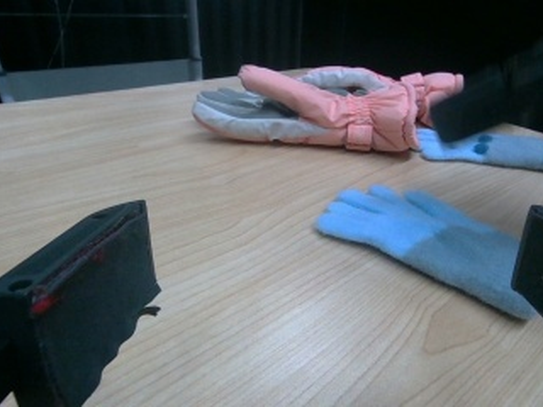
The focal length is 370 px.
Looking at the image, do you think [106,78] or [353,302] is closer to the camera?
[353,302]

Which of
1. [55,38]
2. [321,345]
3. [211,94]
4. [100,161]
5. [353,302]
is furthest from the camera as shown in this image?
[55,38]

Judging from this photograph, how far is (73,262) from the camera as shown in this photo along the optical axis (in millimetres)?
68

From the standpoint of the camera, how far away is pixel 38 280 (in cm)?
6.1

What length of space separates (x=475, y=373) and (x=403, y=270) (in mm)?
63

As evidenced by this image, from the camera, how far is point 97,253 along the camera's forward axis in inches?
2.88

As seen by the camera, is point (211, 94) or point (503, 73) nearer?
point (503, 73)

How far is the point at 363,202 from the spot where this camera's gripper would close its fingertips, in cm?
13.3

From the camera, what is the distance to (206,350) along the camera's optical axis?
0.15 metres

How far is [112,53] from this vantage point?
4.904 ft

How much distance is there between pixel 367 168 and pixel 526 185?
13.0 centimetres

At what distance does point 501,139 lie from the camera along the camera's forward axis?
0.33 m

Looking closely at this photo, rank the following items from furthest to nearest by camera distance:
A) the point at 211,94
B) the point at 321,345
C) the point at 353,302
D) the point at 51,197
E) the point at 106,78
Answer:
the point at 106,78 > the point at 211,94 > the point at 51,197 > the point at 353,302 > the point at 321,345

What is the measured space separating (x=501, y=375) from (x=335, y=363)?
0.222 ft

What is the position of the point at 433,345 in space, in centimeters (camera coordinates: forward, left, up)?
(15.4, -7.0, -6.1)

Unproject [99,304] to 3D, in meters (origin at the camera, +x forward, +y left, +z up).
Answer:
(0.073, 0.033, -0.019)

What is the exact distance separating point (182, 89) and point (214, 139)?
19.3 cm

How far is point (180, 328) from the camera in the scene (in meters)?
0.16

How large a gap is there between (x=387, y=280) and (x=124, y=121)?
31.2 centimetres

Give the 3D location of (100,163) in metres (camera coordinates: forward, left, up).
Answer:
(0.298, 0.133, 0.031)

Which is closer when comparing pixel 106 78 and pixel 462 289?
pixel 462 289

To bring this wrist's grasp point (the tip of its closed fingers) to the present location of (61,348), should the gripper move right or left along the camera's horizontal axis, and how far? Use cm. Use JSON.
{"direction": "left", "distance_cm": 5.3}

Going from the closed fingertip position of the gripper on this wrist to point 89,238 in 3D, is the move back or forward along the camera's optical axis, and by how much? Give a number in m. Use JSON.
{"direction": "back", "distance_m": 0.037}

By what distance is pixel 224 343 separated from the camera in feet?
0.51

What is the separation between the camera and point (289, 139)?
0.33 metres

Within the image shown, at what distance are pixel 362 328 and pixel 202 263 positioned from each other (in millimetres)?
88

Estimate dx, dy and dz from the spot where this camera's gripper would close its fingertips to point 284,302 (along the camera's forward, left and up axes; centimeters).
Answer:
(6.3, 1.2, -4.1)
